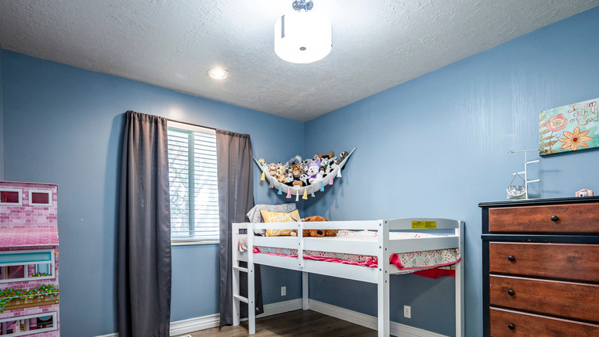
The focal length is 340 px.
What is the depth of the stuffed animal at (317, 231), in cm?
303.5
